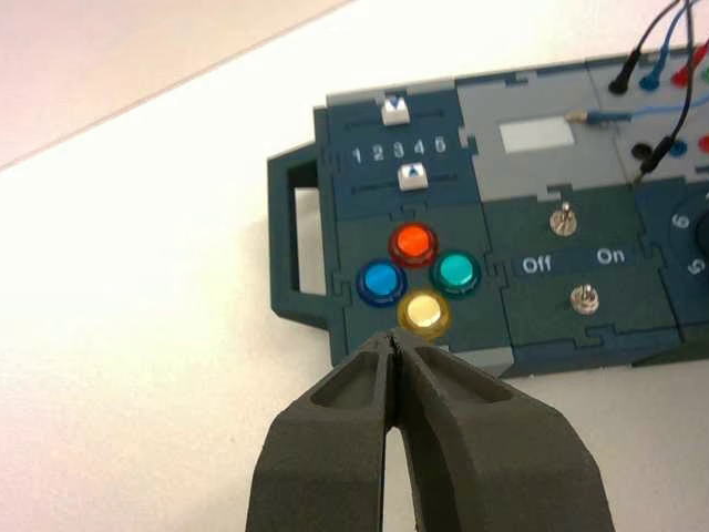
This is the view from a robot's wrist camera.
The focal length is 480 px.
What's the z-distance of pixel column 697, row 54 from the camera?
I'd say 338 mm.
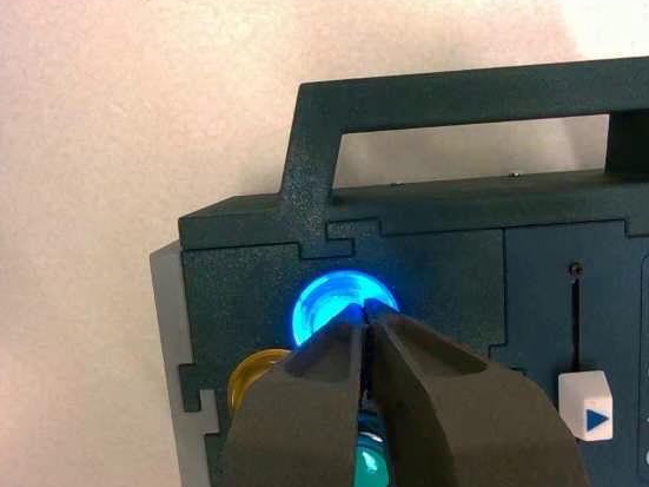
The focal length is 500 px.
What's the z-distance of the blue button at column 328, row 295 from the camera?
I'd say 152 mm.
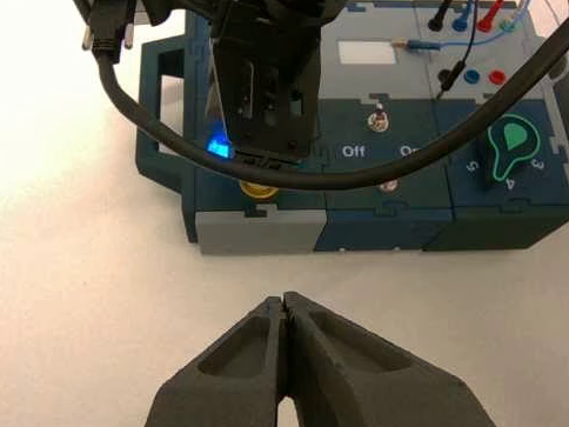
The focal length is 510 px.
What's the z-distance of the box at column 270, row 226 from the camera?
I'd say 390 mm.
